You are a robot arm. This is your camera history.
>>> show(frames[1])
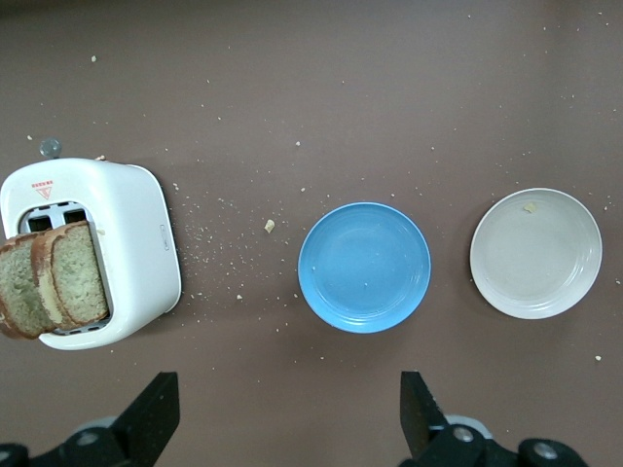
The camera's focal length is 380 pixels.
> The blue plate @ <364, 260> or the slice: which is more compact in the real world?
slice
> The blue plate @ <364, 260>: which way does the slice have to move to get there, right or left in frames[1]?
right
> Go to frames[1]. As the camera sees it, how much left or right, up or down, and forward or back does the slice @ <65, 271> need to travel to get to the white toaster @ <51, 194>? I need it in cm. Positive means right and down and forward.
[-4.4, -8.3, 4.1]
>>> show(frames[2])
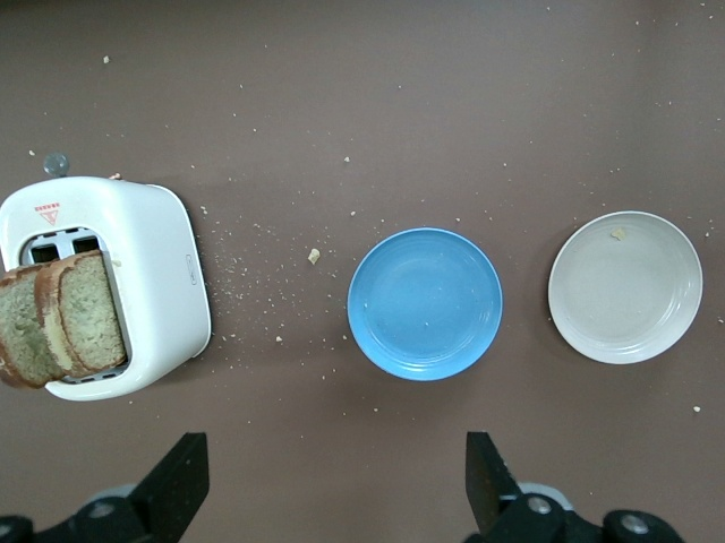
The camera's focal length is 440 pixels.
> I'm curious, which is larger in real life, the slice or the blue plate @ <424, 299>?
blue plate
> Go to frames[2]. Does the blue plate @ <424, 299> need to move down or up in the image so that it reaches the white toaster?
up
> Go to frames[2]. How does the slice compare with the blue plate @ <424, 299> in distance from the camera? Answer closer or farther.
closer
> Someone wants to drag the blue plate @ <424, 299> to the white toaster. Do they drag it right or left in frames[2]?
left
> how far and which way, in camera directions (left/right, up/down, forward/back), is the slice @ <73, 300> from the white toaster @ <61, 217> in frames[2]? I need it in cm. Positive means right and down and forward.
[3.8, 7.6, -3.9]
